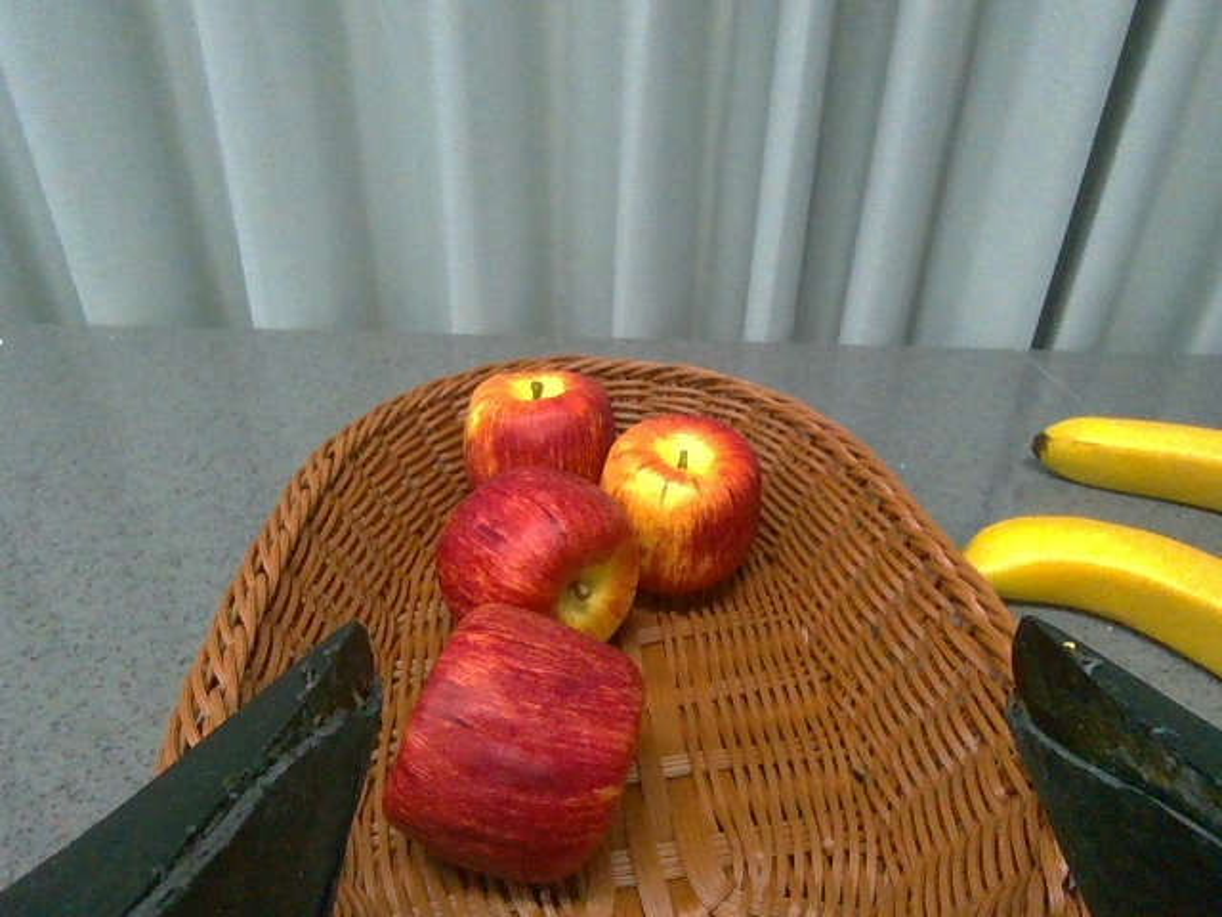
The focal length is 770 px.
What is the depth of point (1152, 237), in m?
0.601
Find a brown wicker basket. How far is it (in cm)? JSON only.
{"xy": [829, 768], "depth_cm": 25.0}
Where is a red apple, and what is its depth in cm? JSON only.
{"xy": [680, 472], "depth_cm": 29.2}
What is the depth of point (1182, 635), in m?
0.311
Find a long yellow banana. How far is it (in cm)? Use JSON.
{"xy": [1148, 581], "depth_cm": 31.5}
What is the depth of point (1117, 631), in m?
0.331
